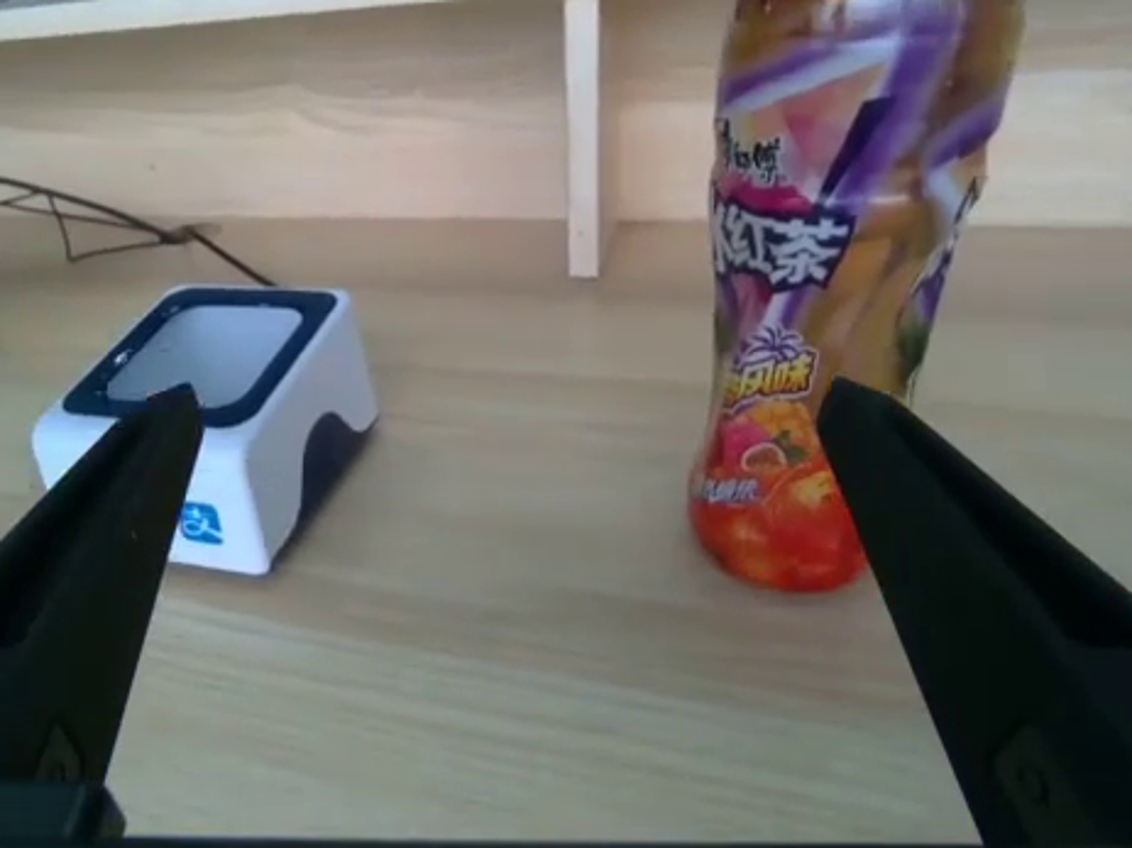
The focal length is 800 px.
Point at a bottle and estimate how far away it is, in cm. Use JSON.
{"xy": [864, 81], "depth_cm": 17.7}
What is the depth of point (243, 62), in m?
0.60
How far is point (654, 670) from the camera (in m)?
0.25
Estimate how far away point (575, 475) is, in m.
0.34
